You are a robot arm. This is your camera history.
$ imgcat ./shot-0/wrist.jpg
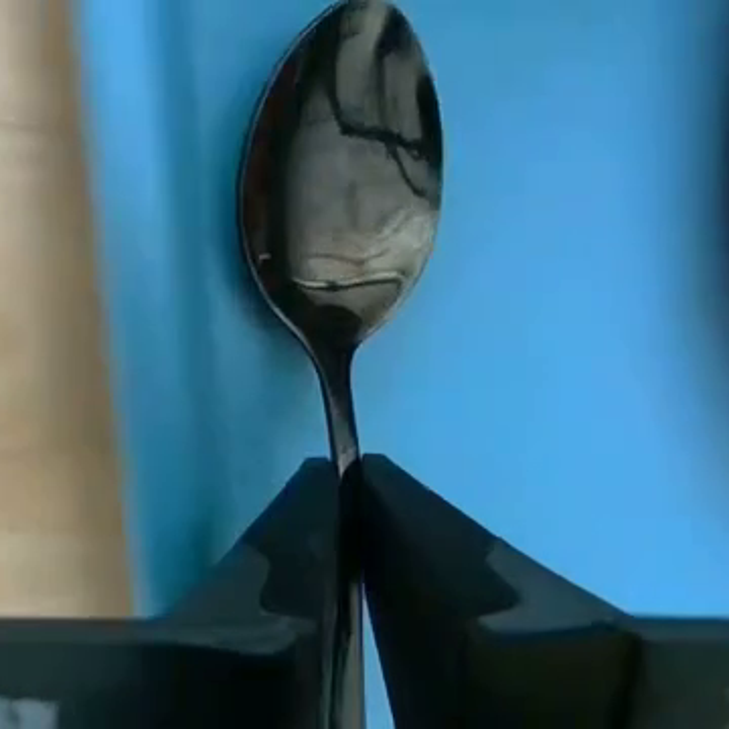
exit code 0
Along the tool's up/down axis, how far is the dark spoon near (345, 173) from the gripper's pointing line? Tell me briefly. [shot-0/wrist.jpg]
A correction of 4.9 cm up.
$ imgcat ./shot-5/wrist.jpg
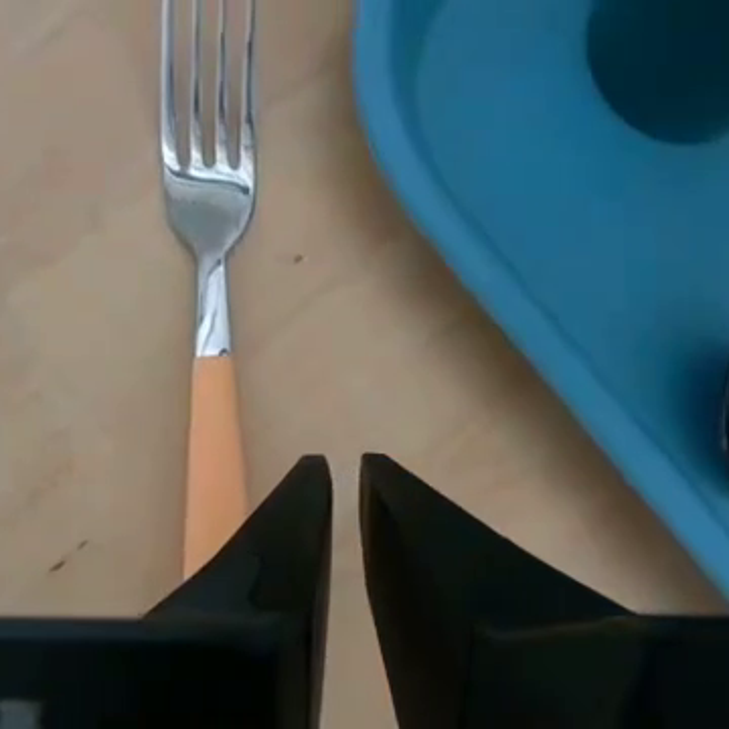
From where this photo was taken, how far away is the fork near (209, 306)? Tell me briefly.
About 16.5 cm.
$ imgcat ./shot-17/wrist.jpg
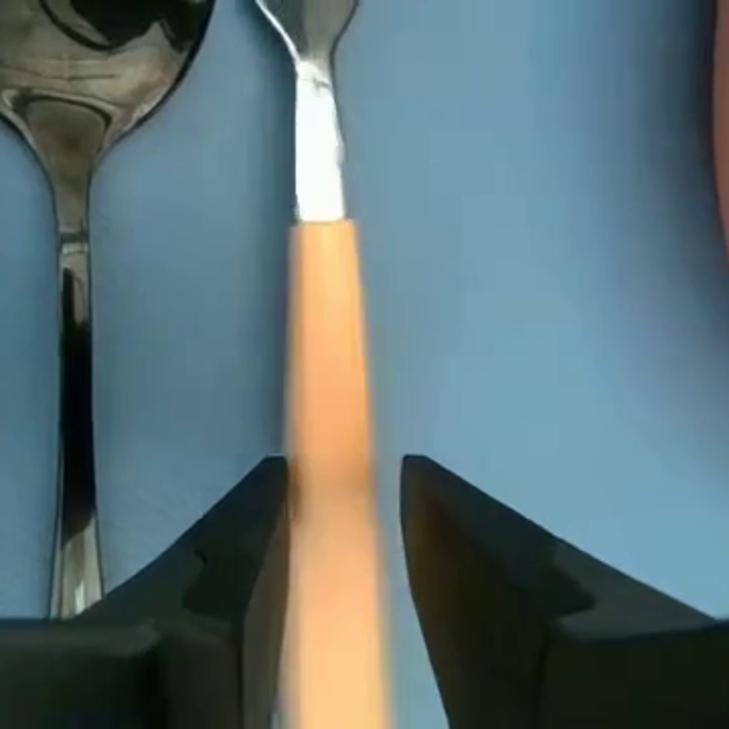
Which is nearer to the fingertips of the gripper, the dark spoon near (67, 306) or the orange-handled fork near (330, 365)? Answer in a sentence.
It's the orange-handled fork.
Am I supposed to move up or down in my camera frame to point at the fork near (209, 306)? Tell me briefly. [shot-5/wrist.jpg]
Looks like up.
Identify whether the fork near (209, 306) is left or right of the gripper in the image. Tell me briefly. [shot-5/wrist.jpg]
Left, judging by the image.
